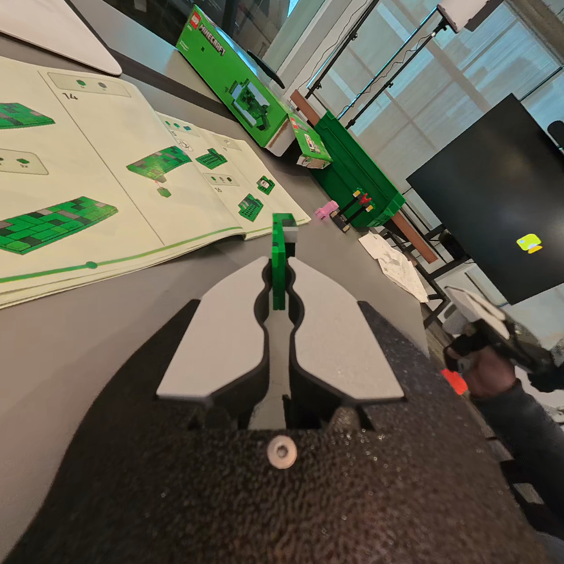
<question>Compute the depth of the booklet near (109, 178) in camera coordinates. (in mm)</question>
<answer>169 millimeters.</answer>
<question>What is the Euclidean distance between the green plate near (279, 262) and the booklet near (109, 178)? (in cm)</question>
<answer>14.0 centimeters.</answer>
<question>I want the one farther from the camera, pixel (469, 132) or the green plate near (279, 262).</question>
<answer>Pixel (469, 132).</answer>
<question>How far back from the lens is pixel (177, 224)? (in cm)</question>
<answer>18.4 centimeters.</answer>
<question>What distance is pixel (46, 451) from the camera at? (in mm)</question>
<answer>87 millimeters.</answer>
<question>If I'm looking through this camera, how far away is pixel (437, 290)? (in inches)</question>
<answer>112.0 inches.</answer>
